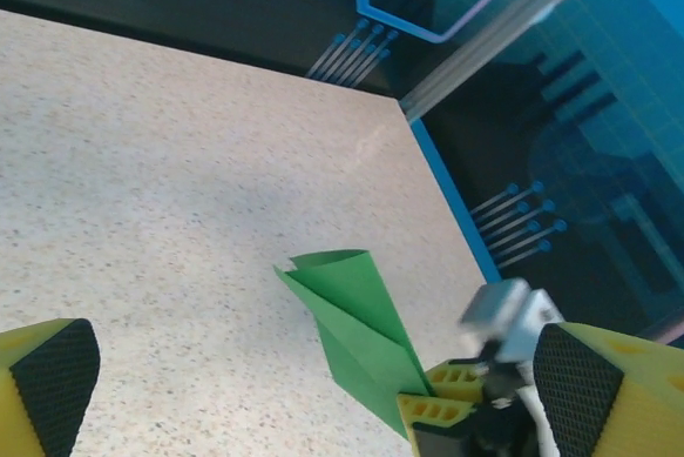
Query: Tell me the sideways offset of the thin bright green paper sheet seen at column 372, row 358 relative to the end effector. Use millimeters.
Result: Right by 39 mm
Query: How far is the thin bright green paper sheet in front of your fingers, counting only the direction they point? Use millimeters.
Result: 148 mm
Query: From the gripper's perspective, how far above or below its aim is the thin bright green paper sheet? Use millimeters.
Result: Down by 173 mm
